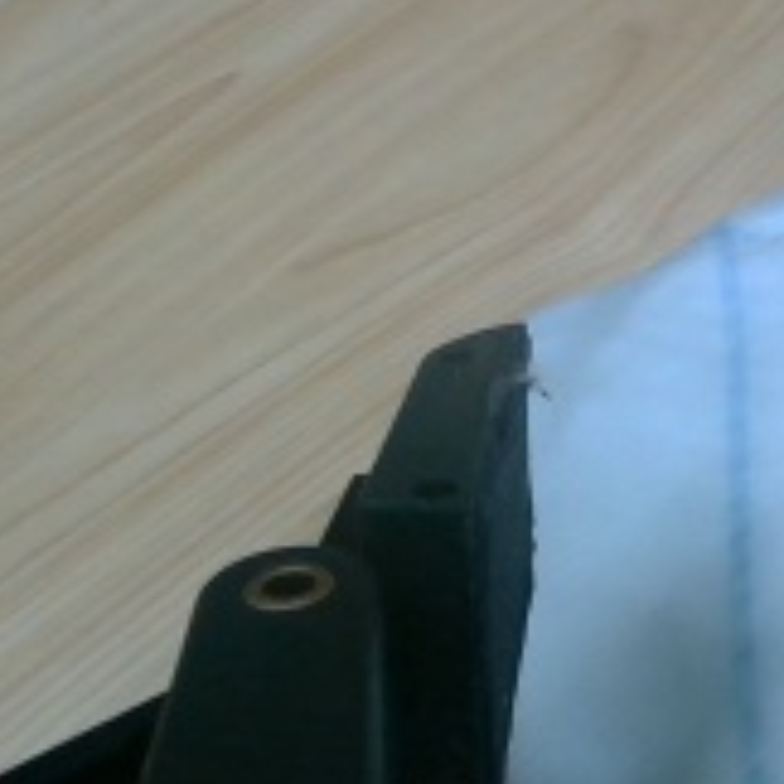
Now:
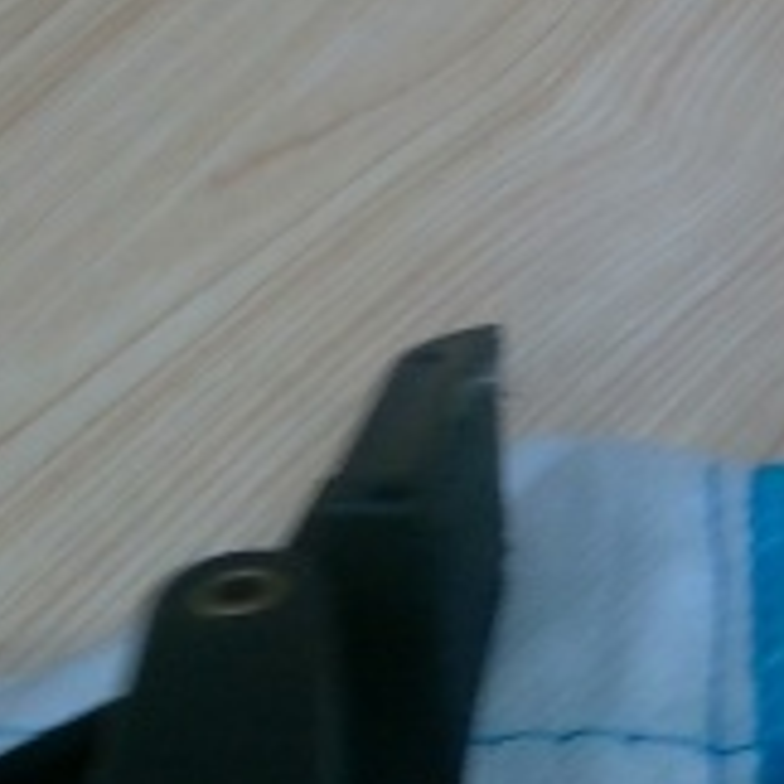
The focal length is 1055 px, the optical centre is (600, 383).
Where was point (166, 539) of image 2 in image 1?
[237, 547]
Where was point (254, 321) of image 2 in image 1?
[322, 380]
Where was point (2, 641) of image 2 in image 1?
[98, 617]
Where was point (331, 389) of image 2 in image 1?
[380, 438]
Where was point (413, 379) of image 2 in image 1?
on the gripper
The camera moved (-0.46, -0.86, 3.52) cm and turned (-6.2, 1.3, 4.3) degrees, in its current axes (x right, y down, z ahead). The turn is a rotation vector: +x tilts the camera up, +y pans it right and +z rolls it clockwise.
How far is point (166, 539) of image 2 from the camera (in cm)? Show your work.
Same point in image 1: (237, 547)
Lens distortion: small
With the camera's turn undone = (237, 547) rotated by (6.2, -1.3, -4.3) degrees = (224, 460)
Parallax in y = 460 - 539 = -79 px
Pixels from centre = 460 - 383 = 77 px
Depth = (focal length * move down - pixels from centre * move ahead) / parallax = (1055 * (-0.86) - 77 * 3.52) / (-79) = (-907.3 - 271.04) / (-79) = -1178.34 / (-79) = 14.9 cm
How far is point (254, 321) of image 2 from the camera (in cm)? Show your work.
Same point in image 1: (322, 380)
Lens distortion: small
With the camera's turn undone = (322, 380) rotated by (6.2, -1.3, -4.3) degrees = (291, 287)
Parallax in x = 291 - 254 = 37 px
Pixels from centre = 291 - 600 = -309 px
Depth = (focal length * move right - pixels from centre * move ahead) / parallax = (1055 * (-0.46) - (-309) * 3.52) / 37 = (-485.3 - (-1087.68)) / 37 = 602.38 / 37 = 16.3 cm
